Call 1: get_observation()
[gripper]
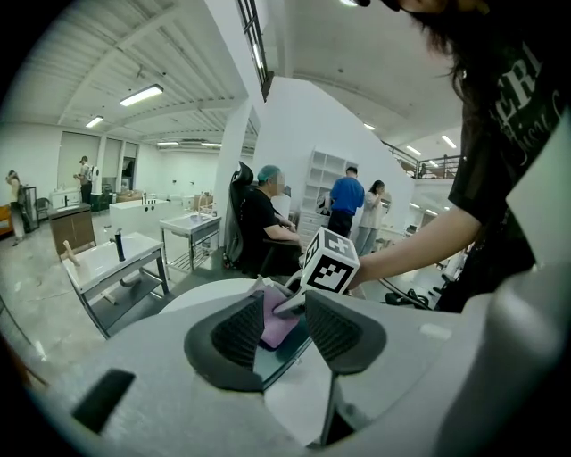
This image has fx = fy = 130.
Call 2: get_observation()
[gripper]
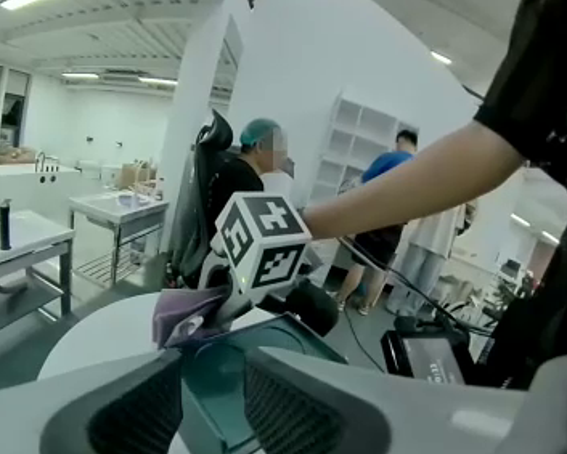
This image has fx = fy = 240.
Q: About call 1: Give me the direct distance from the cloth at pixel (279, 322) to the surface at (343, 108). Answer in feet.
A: 12.1
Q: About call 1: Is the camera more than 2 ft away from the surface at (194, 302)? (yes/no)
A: No.
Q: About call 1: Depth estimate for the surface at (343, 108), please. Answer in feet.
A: 7.6
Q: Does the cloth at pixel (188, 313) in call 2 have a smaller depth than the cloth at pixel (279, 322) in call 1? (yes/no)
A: No.
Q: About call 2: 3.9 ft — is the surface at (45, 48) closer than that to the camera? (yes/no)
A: No.
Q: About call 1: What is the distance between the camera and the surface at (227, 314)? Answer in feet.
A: 0.2
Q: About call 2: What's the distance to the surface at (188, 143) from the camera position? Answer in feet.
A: 6.1
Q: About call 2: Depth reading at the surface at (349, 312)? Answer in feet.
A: 7.6
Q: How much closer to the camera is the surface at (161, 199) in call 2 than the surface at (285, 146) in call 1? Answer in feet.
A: 2.1
